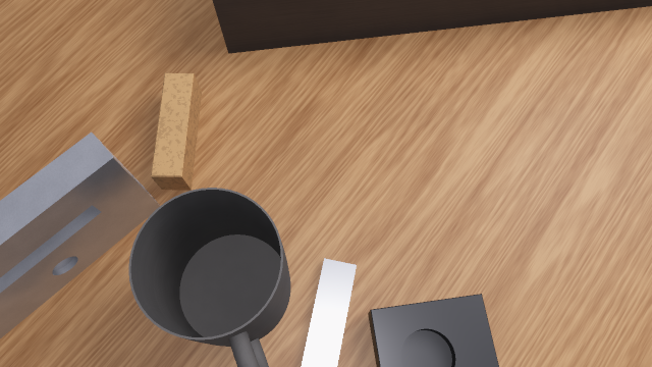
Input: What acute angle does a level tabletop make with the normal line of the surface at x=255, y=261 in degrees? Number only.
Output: 90
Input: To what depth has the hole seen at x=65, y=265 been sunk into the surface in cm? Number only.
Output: 0.4
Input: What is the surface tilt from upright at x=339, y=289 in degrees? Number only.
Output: 90
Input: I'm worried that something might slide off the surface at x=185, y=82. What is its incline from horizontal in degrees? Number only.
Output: 1
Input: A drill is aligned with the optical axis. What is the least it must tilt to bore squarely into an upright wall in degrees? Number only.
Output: 70
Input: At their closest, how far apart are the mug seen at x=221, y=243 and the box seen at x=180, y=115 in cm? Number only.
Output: 4.0
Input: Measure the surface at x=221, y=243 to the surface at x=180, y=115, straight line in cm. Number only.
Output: 9.3
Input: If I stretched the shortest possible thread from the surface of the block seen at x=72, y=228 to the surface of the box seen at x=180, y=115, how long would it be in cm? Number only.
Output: 0.8
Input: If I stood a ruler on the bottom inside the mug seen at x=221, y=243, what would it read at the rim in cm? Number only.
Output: 8.7
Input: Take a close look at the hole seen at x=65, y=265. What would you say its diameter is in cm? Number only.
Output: 1.7
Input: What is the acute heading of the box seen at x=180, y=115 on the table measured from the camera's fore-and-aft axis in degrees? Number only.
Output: 1
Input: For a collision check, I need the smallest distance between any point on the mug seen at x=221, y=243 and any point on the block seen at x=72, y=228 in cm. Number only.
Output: 4.1
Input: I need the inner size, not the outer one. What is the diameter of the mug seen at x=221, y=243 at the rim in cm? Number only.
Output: 7.6
